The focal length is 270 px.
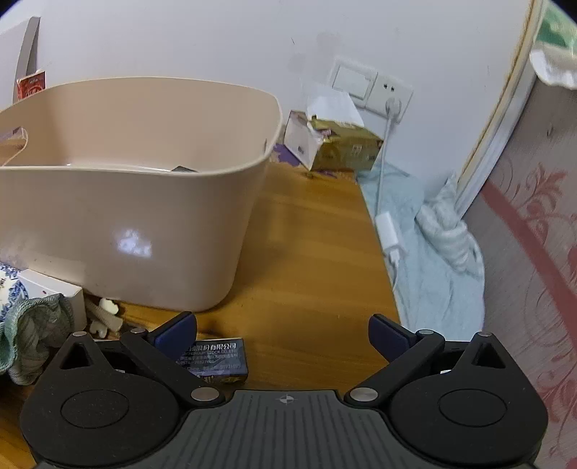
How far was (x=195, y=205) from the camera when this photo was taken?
0.105 metres

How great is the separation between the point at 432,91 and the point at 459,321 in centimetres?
45.9

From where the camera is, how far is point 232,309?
19.4 centimetres

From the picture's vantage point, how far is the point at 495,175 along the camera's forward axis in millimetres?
465

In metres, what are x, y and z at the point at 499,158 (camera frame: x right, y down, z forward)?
(0.495, -0.222, 0.451)

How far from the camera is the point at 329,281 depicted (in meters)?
0.237

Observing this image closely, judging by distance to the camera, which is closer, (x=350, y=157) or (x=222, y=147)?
(x=222, y=147)

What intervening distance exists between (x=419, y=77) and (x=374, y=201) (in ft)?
0.969

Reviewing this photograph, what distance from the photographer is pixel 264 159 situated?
0.377 ft

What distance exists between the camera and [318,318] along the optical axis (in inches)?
8.15

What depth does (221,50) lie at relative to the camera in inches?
15.90

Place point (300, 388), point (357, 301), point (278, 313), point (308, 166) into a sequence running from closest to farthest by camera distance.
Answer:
point (300, 388)
point (278, 313)
point (357, 301)
point (308, 166)

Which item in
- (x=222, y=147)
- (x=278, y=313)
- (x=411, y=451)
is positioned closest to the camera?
(x=411, y=451)

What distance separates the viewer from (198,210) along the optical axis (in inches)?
4.23

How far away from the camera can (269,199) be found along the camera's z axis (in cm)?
30.3

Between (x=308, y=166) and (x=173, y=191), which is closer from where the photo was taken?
(x=173, y=191)

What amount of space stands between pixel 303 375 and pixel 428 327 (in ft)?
0.927

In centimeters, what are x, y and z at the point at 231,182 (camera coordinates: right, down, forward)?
(-2.2, -2.9, 10.5)

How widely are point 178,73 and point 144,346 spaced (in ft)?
1.843

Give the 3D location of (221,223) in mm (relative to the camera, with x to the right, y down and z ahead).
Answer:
(-29, -14, 122)

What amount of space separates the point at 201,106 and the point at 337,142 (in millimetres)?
198

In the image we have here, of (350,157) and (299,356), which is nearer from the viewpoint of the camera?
(299,356)

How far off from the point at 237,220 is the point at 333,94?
403mm
